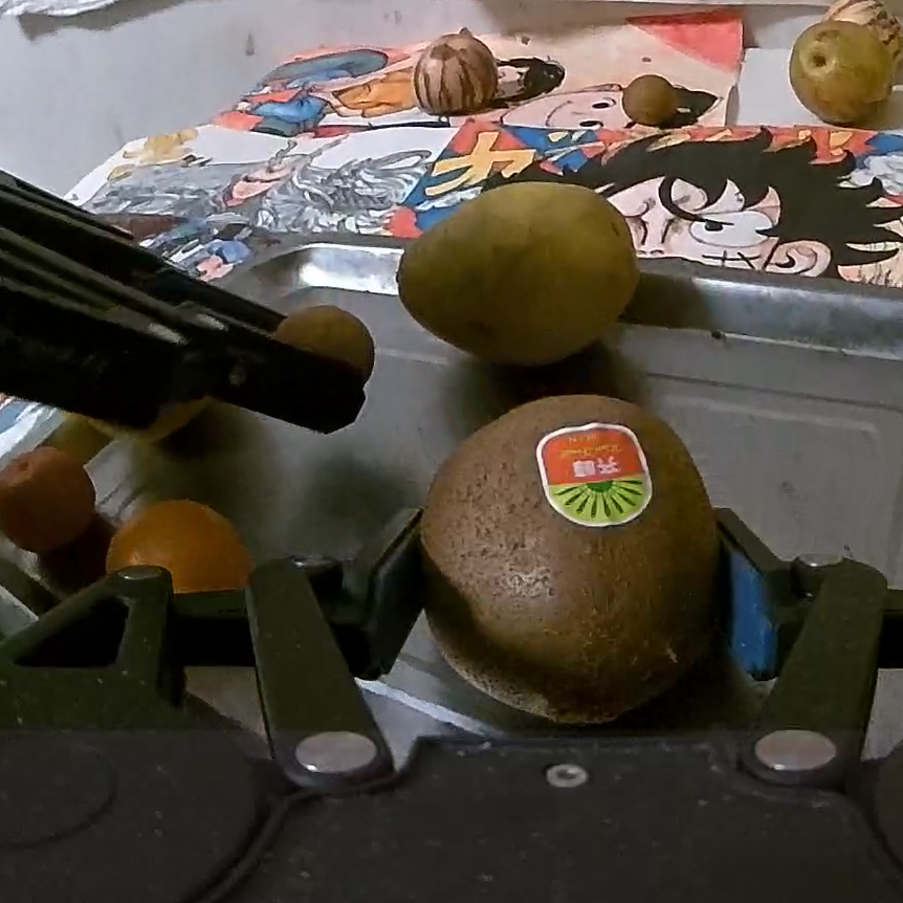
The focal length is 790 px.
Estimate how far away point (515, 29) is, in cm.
53.3
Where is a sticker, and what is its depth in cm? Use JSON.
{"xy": [597, 477], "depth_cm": 11.8}
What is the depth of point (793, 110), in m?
0.395
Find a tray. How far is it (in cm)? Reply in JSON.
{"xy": [874, 413], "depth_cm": 20.3}
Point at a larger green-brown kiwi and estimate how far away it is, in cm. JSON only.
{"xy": [523, 271], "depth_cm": 21.1}
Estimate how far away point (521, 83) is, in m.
0.485
